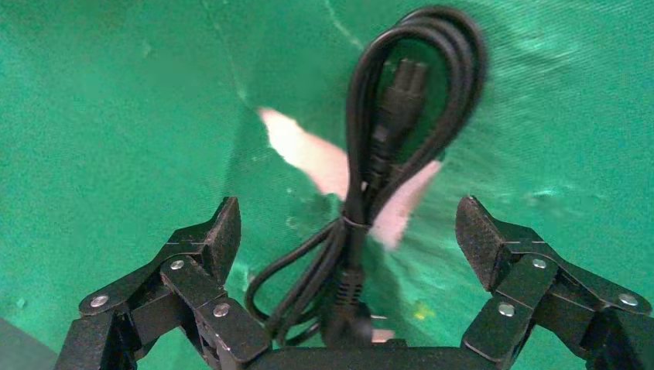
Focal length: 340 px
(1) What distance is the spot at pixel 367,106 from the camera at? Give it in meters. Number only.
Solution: 0.168
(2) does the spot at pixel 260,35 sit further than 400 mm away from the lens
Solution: No.
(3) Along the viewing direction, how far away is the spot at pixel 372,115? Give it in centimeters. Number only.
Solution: 17.2
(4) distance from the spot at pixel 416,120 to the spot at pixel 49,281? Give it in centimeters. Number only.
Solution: 36.2
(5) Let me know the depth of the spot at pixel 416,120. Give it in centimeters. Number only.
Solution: 16.8
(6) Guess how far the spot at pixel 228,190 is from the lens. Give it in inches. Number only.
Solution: 8.8
